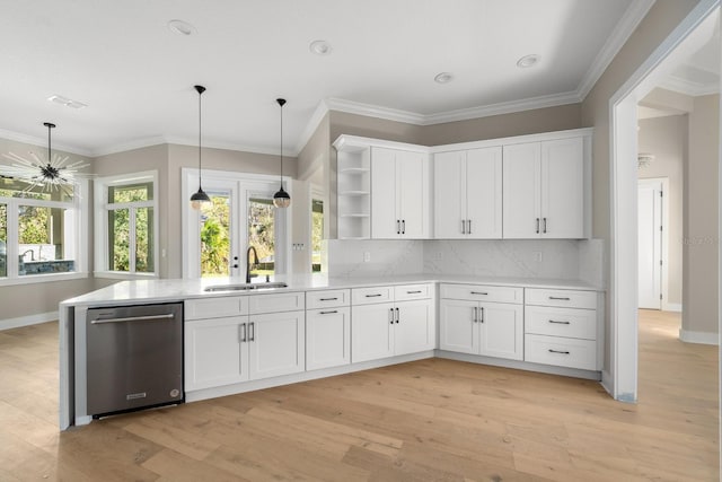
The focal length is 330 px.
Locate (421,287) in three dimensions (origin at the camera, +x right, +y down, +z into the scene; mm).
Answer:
(643, 493, 3557)

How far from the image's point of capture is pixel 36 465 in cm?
192

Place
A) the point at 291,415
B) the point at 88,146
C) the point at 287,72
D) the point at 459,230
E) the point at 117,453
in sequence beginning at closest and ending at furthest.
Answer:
the point at 117,453 < the point at 291,415 < the point at 287,72 < the point at 459,230 < the point at 88,146

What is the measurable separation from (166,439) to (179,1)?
9.45ft

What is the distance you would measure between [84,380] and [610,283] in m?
4.12

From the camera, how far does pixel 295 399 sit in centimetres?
274

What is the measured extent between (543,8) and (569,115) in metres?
1.68

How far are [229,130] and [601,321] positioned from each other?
16.5 feet

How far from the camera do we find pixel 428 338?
358 centimetres

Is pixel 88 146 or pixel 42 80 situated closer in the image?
pixel 42 80

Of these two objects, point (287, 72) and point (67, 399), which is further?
point (287, 72)

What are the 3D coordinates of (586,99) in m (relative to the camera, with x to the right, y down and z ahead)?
(2.32, -1.45, 3.43)

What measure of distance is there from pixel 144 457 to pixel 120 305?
1.04 m

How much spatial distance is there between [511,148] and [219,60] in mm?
2977

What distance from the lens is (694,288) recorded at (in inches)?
165

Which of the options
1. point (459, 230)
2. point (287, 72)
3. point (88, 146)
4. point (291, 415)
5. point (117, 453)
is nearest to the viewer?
point (117, 453)

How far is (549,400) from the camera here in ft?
8.82

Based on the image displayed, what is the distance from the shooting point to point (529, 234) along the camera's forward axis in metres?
3.50

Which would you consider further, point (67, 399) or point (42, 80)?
point (42, 80)

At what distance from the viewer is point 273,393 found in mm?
2850

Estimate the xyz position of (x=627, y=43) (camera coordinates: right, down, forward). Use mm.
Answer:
(1989, -1472, 2488)

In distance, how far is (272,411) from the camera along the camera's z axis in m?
2.54

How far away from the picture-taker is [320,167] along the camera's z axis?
4535 mm
